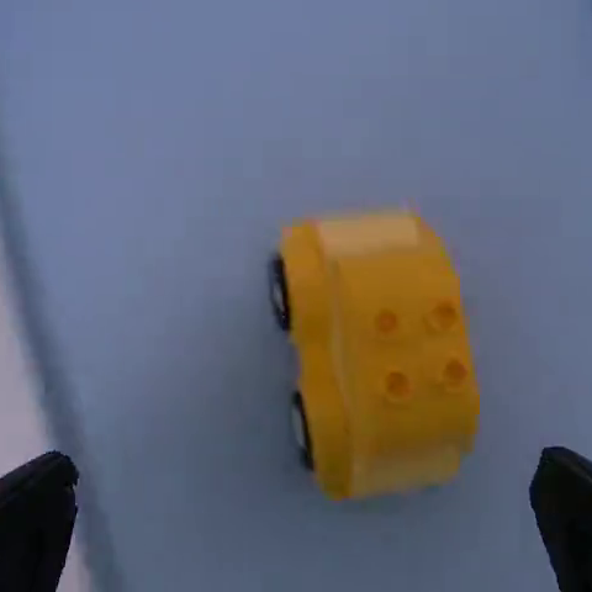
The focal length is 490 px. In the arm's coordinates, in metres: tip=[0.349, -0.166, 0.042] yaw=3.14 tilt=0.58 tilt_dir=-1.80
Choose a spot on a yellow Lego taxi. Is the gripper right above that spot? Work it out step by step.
Yellow Lego taxi: at (366, 299)
Going straight down, the gripper lands at: (274, 422)
Gap right in the image ≈ 0.020 m
Gap up in the image ≈ 0.038 m
Image right, in the arm's axes = (cos(yaw), sin(yaw)) = (cos(3.14), sin(3.14)) = (-1.000, 0.002)
Image up, in the arm's axes = (-sin(yaw), cos(yaw)) = (-0.002, -1.000)
Move = gap right · image right + gap up · image up = 0.020 · (-1.000, 0.002) + 0.038 · (-0.002, -1.000) = (-0.020, -0.038) m
New position = tip + move = (0.349, -0.166) + (-0.020, -0.038) = (0.329, -0.204) m
Distance to move = √((-0.020)² + (-0.038)²) = 0.043 m
Lined up (within 0.02 m)? 0.043 ≥ 0.02, so no
